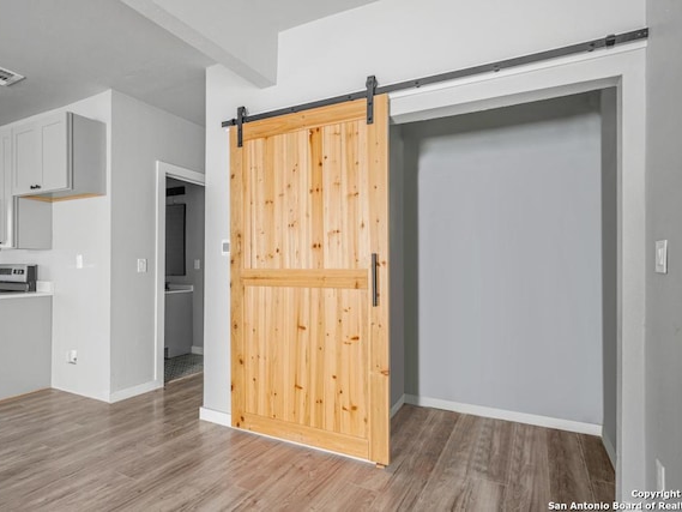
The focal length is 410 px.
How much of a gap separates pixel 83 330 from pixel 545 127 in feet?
13.4

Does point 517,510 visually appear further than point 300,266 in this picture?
No

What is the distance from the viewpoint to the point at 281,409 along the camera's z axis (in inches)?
103

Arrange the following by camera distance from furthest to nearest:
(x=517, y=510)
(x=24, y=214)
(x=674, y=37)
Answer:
(x=24, y=214)
(x=517, y=510)
(x=674, y=37)

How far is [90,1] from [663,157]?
2.87m

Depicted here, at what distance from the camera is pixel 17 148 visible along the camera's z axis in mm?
3543

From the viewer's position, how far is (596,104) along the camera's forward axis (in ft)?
9.09

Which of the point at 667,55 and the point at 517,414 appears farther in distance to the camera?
the point at 517,414

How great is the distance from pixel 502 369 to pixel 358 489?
4.97ft

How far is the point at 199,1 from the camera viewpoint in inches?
81.6

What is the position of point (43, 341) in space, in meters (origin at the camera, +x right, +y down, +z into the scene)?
(-2.75, 0.79, 3.67)

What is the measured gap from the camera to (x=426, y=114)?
2315 mm

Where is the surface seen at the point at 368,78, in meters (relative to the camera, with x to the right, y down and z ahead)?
(0.16, -1.02, 2.34)

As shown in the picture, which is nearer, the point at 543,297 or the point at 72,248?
the point at 543,297

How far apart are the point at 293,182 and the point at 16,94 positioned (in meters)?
2.69

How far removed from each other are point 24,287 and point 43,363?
0.74 meters

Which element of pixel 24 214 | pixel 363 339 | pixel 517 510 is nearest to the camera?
pixel 517 510

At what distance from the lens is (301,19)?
8.44ft

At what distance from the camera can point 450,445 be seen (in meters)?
2.59

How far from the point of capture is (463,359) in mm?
3183

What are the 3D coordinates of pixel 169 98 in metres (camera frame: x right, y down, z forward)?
(-1.53, -1.40, 3.57)

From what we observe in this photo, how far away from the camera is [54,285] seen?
12.2ft

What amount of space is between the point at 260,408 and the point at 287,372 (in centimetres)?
34
